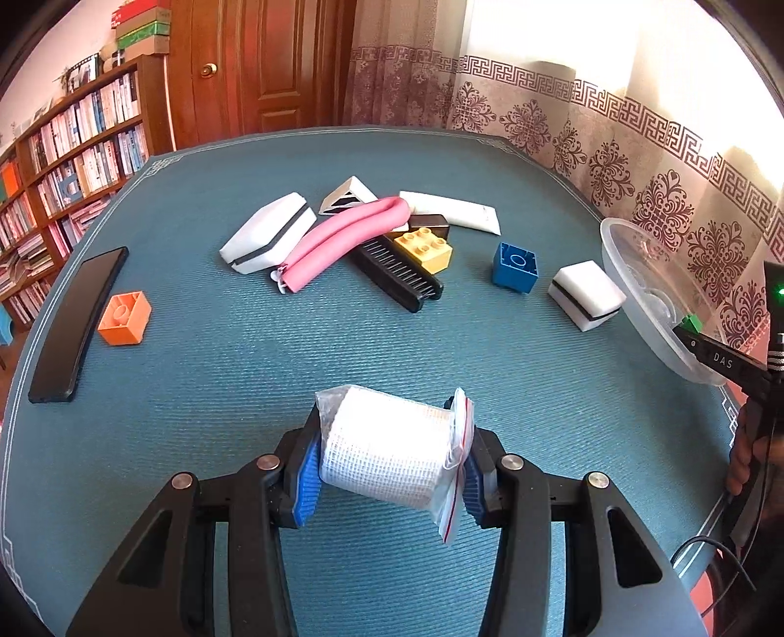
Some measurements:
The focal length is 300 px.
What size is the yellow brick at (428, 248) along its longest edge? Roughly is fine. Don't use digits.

four centimetres

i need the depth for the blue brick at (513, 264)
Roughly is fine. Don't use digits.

twenty-one centimetres

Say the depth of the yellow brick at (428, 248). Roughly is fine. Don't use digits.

twenty centimetres

